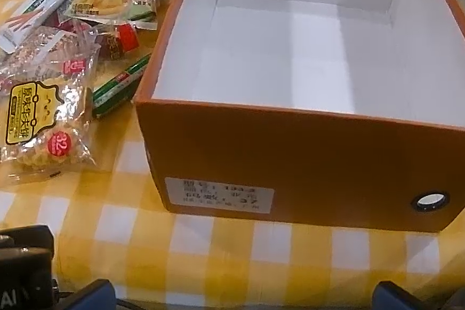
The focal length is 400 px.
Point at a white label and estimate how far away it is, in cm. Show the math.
Location: (184, 191)
Endpoints: (166, 190), (271, 201)
Apparent size = sqrt((271 - 166)^2 + (201 - 190)^2) = 106 px
True size ≈ 7.8 cm
Depth = focal length * true size / apparent size = 400 * 7.8 / 106 = 29.4 cm
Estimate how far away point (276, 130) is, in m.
0.223
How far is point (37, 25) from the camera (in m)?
0.354
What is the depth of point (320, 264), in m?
0.299
